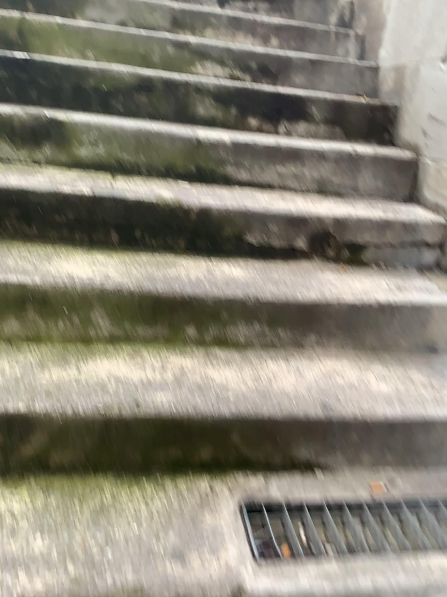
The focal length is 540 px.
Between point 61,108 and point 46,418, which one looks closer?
point 46,418

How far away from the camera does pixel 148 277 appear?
1.38m

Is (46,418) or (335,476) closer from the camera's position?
(46,418)

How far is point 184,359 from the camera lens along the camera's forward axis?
51.6 inches

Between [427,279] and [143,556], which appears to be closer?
[143,556]

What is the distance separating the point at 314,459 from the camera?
1189 mm

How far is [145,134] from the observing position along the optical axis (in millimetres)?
1844

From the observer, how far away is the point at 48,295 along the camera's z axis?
4.22ft

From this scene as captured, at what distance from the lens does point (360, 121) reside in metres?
2.17

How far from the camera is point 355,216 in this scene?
170 cm

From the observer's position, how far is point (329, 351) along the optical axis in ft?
4.65

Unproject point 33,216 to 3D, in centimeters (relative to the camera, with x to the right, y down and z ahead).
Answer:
(-53, -23, 152)

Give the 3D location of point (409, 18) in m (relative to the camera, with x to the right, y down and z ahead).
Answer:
(0.73, -1.10, 2.14)

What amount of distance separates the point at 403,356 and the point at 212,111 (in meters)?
1.16

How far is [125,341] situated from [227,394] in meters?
0.31

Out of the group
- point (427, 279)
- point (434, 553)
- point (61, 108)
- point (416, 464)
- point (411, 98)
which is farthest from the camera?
point (411, 98)

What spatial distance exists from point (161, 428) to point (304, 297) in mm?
529

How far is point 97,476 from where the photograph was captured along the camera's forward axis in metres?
1.10

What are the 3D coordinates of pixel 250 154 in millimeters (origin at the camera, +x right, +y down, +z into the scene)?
(94, -499, 1879)

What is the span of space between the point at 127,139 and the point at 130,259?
21.4 inches

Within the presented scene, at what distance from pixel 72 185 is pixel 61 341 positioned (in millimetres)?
505

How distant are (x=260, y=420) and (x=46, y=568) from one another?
491mm

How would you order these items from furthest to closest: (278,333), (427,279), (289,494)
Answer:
(427,279)
(278,333)
(289,494)
